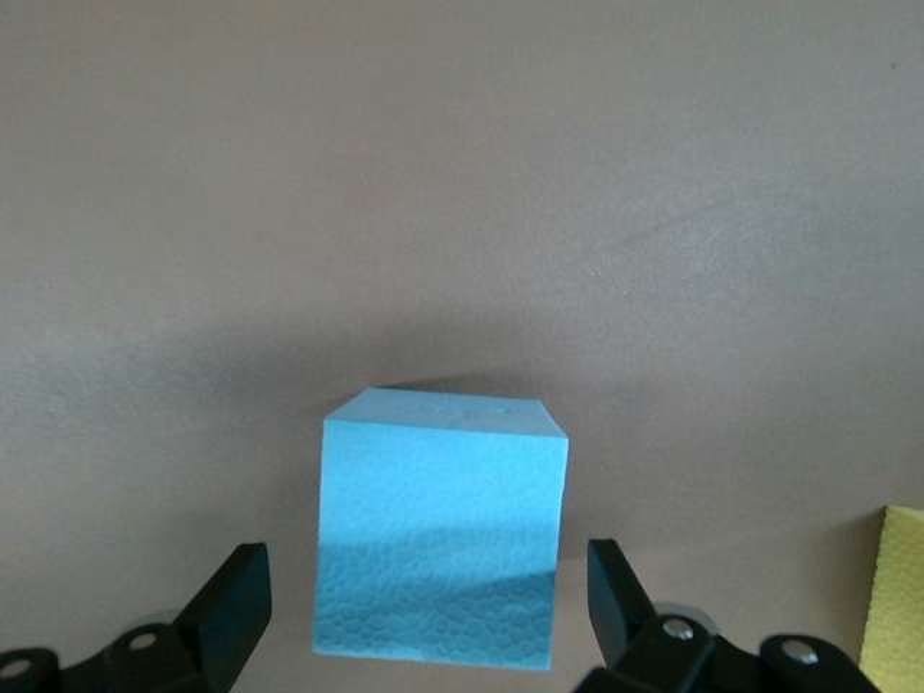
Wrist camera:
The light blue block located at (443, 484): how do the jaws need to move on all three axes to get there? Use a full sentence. The TCP reaches the light blue block after a tool-frame translation of 1 cm right, 3 cm up and 3 cm back.
